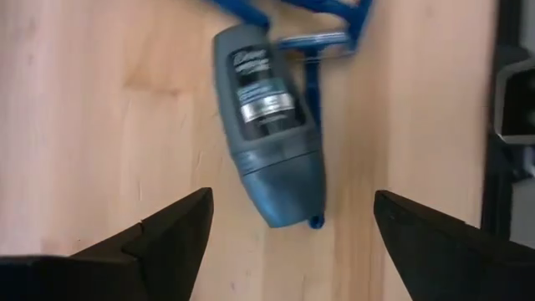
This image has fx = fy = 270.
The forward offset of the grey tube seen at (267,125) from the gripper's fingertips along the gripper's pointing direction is 3.5 centimetres.
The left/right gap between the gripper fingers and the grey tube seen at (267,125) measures 1.1 centimetres to the left.
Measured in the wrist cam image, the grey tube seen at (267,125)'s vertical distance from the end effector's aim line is 2.2 centimetres up.
